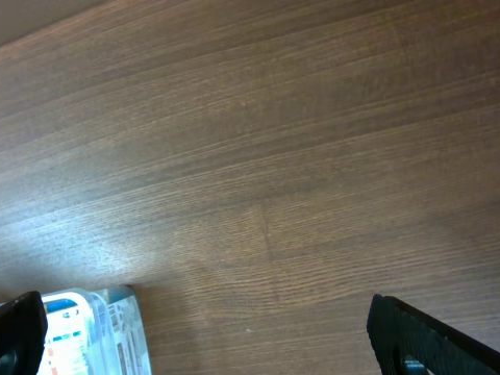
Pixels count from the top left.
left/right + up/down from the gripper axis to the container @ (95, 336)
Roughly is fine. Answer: left: 10cm, then down: 15cm
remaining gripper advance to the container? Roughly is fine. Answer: 12cm
